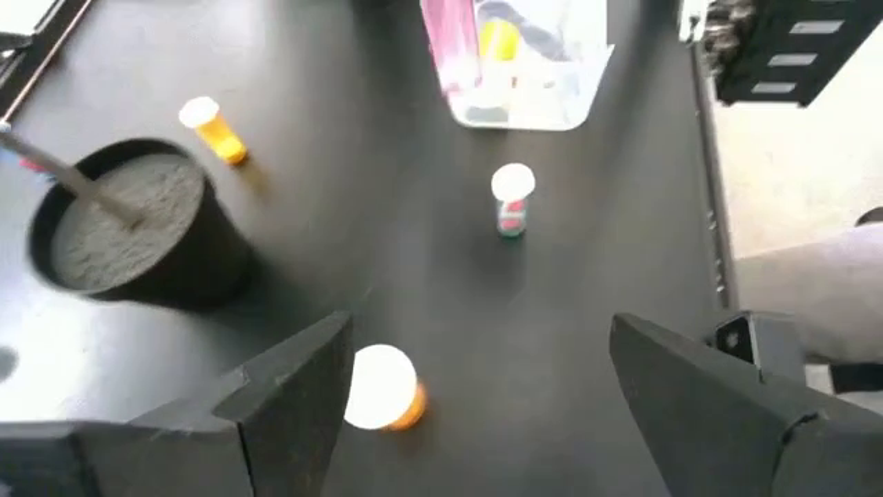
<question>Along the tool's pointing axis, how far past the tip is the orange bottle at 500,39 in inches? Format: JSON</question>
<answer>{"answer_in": 13.5}</answer>
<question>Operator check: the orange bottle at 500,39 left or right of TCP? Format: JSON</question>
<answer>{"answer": "right"}</answer>
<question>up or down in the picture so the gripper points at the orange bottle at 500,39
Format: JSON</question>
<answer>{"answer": "up"}</answer>
